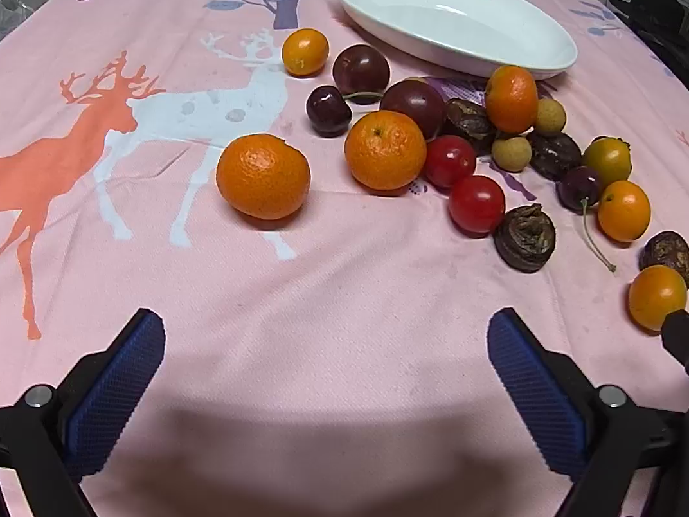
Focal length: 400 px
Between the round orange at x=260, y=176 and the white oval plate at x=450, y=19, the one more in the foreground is the round orange.
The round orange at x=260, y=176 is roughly 44 mm across.
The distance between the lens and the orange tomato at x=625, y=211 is 187 mm.
